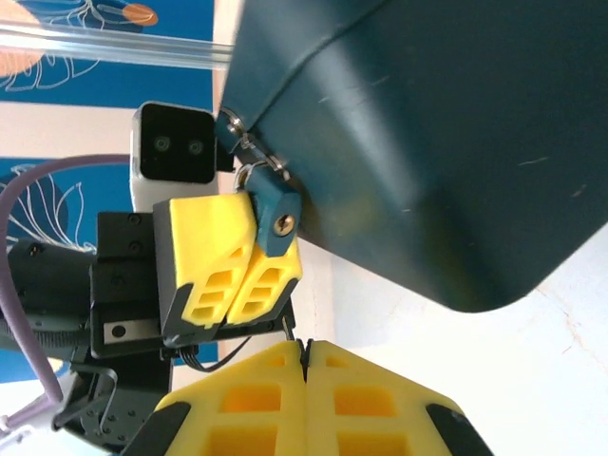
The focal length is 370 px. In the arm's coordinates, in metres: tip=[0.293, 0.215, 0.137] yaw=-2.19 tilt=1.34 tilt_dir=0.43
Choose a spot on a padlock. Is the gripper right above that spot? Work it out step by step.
Padlock: pixel (278, 214)
Spot straight below the gripper: right of the picture
Error right in the picture ≈ -0.028 m
Error up in the picture ≈ 0.039 m
Picture right, in the arm's axes = (cos(yaw), sin(yaw)) = (cos(-2.19), sin(-2.19)) = (-0.580, -0.814)
Picture up, in the arm's axes = (-sin(yaw), cos(yaw)) = (0.814, -0.580)
Move = error right × picture right + error up × picture up = -0.028 × (-0.580, -0.814) + 0.039 × (0.814, -0.580) = (0.048, 0.000) m
New position = tip + move = (0.293, 0.215) + (0.048, 0.000) = (0.341, 0.215) m
Length of the move = √(0.048² + 0.000²) = 0.048 m
Lined up (within 0.02 m)? 0.048 ≥ 0.02, so no
